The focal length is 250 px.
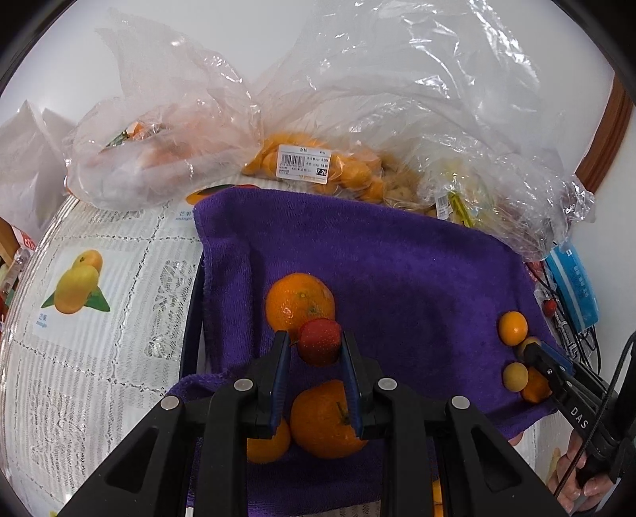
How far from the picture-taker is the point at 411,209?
0.803ft

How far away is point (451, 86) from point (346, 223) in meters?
0.157

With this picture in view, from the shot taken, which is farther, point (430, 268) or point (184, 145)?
point (430, 268)

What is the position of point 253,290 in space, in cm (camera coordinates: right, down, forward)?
(-4.0, 1.0, 15.9)

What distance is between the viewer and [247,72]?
21.2cm

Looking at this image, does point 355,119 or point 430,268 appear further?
point 430,268

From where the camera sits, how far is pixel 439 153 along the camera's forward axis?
0.648 ft

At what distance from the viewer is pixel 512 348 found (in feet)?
0.601

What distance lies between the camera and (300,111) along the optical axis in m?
0.166

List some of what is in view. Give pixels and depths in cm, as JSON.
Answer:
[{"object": "small red fruit", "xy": [320, 345], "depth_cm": 10.9}, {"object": "purple towel", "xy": [397, 270], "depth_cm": 20.8}, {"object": "big orange", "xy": [300, 304], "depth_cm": 13.4}]

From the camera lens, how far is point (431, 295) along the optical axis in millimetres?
201

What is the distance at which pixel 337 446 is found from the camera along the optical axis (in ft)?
0.307

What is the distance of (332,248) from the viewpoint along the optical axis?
0.203 m

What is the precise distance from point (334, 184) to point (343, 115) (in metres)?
0.077

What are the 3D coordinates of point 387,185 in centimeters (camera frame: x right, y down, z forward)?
(7.9, -9.9, 24.6)

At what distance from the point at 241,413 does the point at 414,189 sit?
0.252 m

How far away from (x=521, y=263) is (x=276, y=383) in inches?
12.37

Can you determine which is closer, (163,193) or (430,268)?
(163,193)
